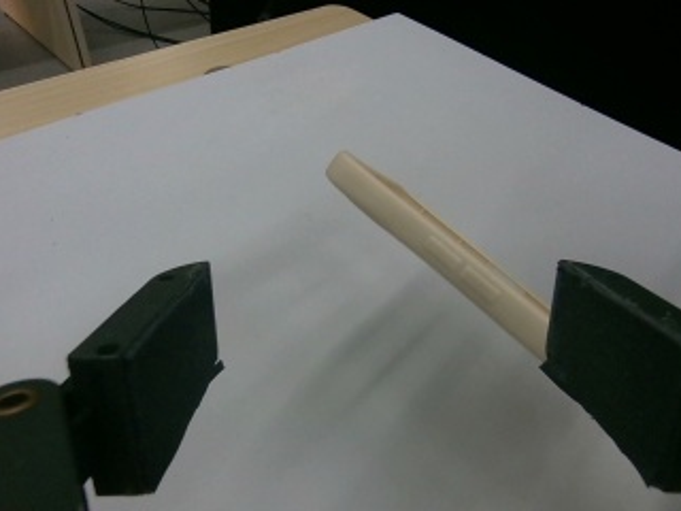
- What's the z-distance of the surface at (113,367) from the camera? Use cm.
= 6.4
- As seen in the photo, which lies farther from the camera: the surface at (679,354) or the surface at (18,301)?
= surface at (18,301)
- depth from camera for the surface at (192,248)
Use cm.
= 27.6
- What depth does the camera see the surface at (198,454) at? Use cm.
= 20.0
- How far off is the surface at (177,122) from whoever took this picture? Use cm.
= 35.7
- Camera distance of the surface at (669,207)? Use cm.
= 37.4
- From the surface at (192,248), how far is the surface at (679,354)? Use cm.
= 25.2
